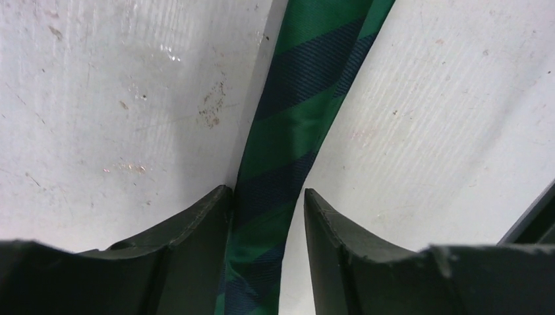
From this vantage point, how far off is pixel (177, 252)? In centimetres, please. Number only. 7.3
Pick the farther one: pixel (211, 252) or pixel (381, 74). pixel (381, 74)
Estimate depth: pixel (514, 242). In centimetres, please. Number only. 21.5
Give an estimate of the distance between pixel (211, 252) and pixel (514, 242). In centimetres, please. Number only. 23.3
Is it more than 10 cm from the camera to pixel (517, 47)? (Y/N) Y
is pixel (352, 30) further away than 8 cm from cam
(Y/N) Y
Estimate the camera's range to pixel (192, 181). In centimetres, please. Number only. 14.5
